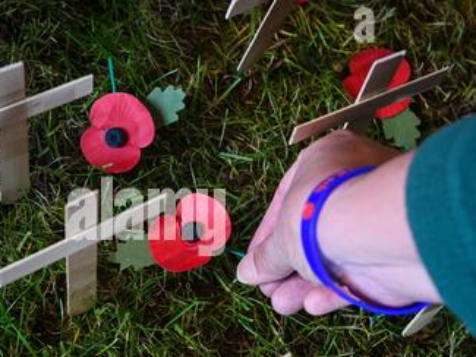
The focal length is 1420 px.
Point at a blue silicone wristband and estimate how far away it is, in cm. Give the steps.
Pixel: (317, 252)
Edges: (314, 190), (372, 312)
Apparent size = √((372 − 314)² + (312 − 190)²) = 135 px
Real size ≈ 6.7 cm
Distance from the camera = focal length × real size ÷ apparent size = 1420 × 6.7 ÷ 135 = 70.5 cm
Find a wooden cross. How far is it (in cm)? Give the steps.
Pixel: (82, 247)
Edges: (2, 287), (166, 192)
Apparent size = √((166 − 2)² + (287 − 192)²) = 190 px
Real size ≈ 10.5 cm
Distance from the camera = focal length × real size ÷ apparent size = 1420 × 10.5 ÷ 190 = 78.5 cm
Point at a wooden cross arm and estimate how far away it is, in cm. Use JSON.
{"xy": [82, 240], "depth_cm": 78.2}
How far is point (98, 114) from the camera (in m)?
0.852
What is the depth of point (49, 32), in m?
0.872
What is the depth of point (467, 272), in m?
0.608
